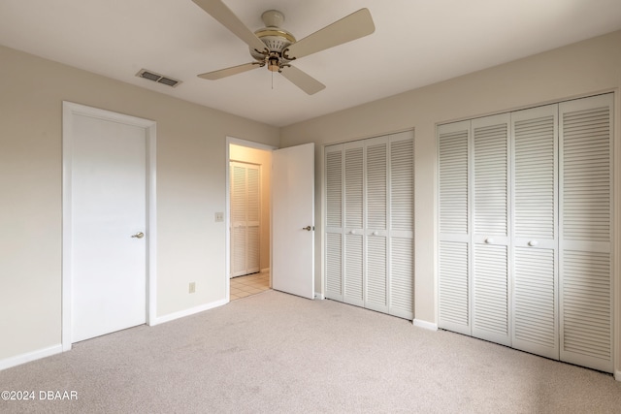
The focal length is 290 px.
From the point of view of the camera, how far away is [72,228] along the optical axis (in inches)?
96.8

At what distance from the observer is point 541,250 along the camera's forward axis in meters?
2.28

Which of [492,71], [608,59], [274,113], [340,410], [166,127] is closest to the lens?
[340,410]

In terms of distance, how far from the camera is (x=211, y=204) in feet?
11.2

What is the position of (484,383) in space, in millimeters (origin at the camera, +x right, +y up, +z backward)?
(1162, -1178, -1938)

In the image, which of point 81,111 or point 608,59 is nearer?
point 608,59

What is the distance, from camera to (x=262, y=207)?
17.3 feet

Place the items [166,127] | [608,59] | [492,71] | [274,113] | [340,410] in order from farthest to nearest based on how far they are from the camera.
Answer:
[274,113] > [166,127] > [492,71] > [608,59] > [340,410]

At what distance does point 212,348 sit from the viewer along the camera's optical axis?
242 centimetres

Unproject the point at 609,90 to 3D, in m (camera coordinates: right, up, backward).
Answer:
(2.07, 0.81, -2.01)

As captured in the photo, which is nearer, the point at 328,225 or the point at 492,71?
the point at 492,71

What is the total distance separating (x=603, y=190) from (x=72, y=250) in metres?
4.11

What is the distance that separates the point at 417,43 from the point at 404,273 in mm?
2129

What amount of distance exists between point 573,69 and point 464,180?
1.06 m

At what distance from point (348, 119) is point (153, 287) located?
9.19ft

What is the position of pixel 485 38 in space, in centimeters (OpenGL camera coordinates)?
(123, 118, -204)

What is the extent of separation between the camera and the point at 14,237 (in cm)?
217

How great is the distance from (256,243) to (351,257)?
2266mm

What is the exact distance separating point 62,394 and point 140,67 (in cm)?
244

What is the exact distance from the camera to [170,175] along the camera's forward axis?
3.04 meters

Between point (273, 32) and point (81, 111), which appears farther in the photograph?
point (81, 111)

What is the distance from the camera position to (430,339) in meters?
2.59

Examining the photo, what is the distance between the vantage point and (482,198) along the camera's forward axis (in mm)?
2553
